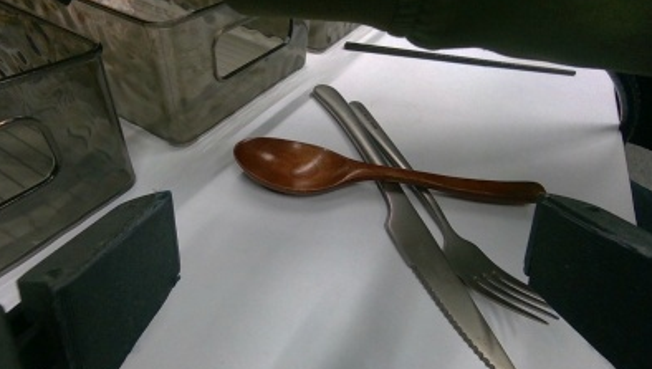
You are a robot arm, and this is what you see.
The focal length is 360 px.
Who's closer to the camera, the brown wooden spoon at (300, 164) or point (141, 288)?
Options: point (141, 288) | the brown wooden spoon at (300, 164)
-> point (141, 288)
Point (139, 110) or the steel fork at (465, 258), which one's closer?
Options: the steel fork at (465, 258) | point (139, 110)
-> the steel fork at (465, 258)
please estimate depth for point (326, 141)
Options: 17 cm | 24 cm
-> 24 cm
